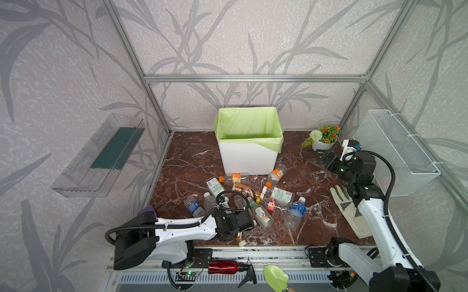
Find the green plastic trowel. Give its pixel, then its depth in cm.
(271, 272), 71.5 cm
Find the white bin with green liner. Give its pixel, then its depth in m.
(250, 139), 0.766 m
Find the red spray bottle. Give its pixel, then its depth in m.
(219, 267), 0.685 m
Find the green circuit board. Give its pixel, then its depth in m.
(193, 273), 0.716 m
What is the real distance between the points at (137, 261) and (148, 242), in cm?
8.2
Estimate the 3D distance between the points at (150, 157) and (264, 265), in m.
0.847
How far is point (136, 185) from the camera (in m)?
0.938
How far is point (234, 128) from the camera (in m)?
0.995
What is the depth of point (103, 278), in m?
0.714
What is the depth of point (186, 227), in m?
0.491
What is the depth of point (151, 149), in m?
1.093
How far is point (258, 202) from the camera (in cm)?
87.5
